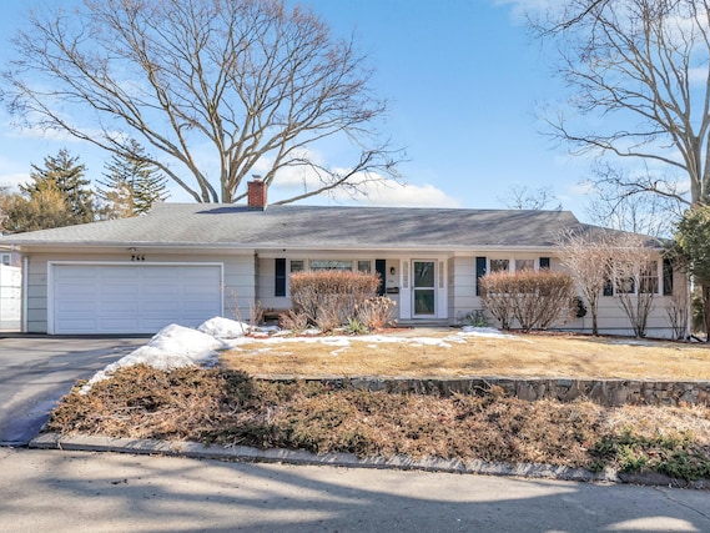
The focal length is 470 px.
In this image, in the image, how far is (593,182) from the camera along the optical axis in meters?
21.7

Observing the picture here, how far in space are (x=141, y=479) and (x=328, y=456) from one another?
156 centimetres

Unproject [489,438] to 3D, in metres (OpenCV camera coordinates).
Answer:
(1.35, 1.73, 4.67)

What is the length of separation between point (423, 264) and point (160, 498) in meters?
11.6

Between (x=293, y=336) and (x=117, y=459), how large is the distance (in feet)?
18.4

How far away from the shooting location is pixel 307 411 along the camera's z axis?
16.3 feet

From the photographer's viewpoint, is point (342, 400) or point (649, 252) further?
point (649, 252)

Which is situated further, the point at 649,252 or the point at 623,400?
the point at 649,252

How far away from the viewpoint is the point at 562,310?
11.8 meters

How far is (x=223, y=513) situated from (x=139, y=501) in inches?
25.6

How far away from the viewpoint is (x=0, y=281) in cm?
1649

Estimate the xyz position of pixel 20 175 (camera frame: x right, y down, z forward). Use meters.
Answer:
(-23.92, -6.51, 33.54)

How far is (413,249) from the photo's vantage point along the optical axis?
13.2 metres

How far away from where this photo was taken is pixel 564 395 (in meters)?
5.84

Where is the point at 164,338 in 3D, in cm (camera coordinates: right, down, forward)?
(-308, 117, 754)

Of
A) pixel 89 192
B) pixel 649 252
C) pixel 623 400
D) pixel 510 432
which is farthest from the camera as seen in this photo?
pixel 89 192

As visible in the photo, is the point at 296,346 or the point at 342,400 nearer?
the point at 342,400

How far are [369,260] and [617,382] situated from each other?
877 centimetres

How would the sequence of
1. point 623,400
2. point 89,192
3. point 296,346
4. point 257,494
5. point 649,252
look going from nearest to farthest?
point 257,494, point 623,400, point 296,346, point 649,252, point 89,192

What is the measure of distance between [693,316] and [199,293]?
1425 centimetres

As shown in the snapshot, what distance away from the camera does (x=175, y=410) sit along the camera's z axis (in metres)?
4.97

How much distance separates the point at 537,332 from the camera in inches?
458

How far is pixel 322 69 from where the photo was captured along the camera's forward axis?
24185 mm
